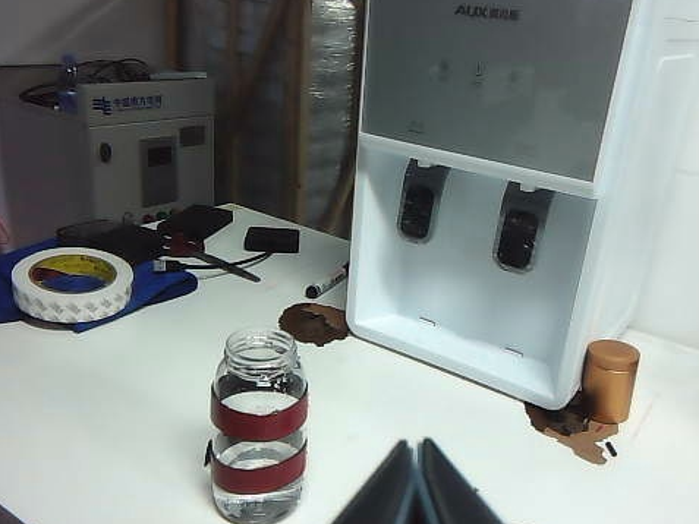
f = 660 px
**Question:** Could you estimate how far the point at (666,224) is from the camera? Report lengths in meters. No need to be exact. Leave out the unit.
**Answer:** 0.71

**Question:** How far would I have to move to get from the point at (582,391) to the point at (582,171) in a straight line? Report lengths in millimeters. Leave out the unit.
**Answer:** 216

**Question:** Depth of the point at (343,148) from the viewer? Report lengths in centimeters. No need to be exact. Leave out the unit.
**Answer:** 259

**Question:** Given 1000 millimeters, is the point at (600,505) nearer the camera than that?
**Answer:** yes

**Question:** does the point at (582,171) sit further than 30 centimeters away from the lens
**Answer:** yes

